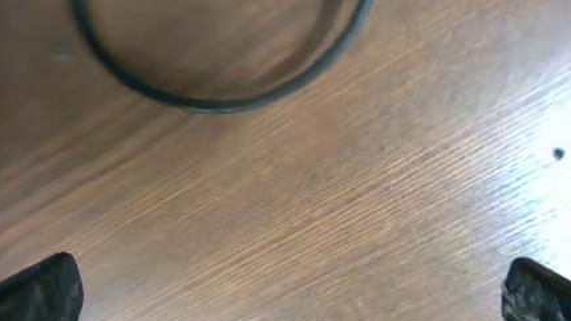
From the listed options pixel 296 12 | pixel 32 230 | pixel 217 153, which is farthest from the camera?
pixel 32 230

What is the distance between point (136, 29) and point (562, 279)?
0.597ft

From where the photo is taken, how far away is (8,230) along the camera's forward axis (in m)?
0.228

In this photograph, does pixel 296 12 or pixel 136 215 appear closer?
pixel 296 12

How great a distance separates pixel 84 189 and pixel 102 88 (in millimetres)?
52

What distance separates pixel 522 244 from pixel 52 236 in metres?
0.231

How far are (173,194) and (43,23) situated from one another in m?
0.100

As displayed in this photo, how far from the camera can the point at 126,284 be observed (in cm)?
22.9

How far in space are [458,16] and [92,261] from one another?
0.212 m

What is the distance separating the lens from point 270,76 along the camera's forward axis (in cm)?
19.0

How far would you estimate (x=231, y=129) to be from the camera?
0.199m

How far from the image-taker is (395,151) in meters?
0.193

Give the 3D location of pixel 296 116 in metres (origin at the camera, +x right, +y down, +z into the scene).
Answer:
(0.005, -0.020, 0.194)

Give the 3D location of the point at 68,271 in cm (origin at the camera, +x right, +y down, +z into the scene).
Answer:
(-4.7, 2.4, 9.5)

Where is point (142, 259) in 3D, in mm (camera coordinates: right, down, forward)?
(-72, 50, 224)

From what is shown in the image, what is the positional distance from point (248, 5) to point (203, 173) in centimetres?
8.0

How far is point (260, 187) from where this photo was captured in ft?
0.674

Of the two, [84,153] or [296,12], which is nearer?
[296,12]

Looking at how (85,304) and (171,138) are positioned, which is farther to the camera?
(85,304)

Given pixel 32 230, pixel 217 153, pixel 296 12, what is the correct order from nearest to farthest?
pixel 296 12 → pixel 217 153 → pixel 32 230

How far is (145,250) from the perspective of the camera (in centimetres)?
22.2

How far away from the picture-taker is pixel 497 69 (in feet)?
0.586

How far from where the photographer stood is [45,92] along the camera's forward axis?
0.205 meters
